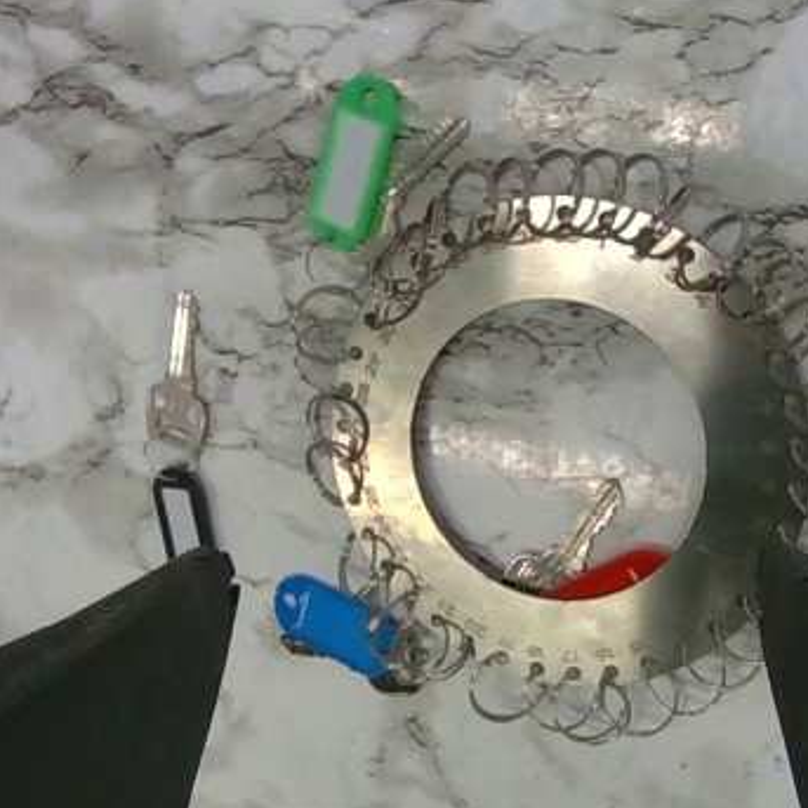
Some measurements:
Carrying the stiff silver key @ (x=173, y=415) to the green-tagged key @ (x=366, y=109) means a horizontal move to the right in the frame.
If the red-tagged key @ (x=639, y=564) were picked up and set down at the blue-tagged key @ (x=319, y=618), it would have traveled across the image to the left.
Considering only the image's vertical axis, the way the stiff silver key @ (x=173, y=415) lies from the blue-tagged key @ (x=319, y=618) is up.
